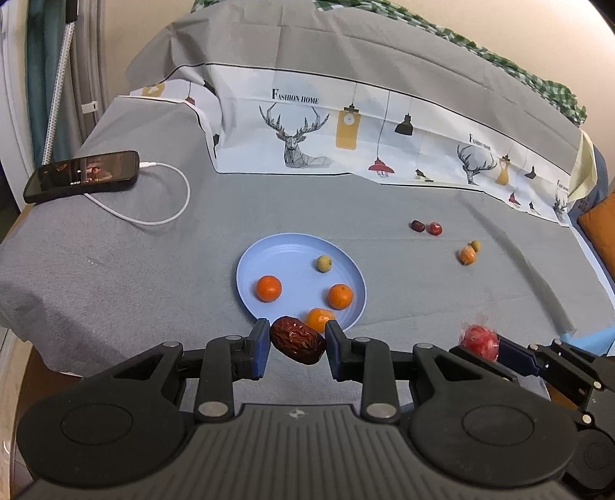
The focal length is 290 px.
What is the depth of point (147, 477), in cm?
3.5
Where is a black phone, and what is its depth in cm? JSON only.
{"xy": [83, 174], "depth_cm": 26.6}
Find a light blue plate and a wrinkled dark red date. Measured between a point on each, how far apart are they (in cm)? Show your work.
Light blue plate: at (269, 254), depth: about 46.2 cm
Wrinkled dark red date: at (296, 343), depth: about 13.4 cm
Difference in the image plane: about 6.6 cm
Depth difference = 46.2 - 13.4 = 32.8 cm
Distance = sqrt(difference in the image plane^2 + depth difference^2) = sqrt(6.6^2 + 32.8^2) = 33.5 cm
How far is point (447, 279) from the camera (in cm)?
51.9
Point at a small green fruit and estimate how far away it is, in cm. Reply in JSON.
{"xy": [324, 263], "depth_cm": 45.8}
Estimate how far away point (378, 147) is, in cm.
75.9
